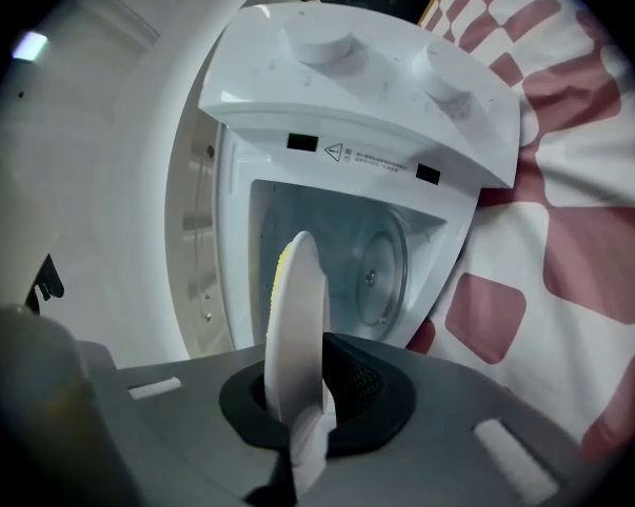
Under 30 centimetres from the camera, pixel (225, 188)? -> yes
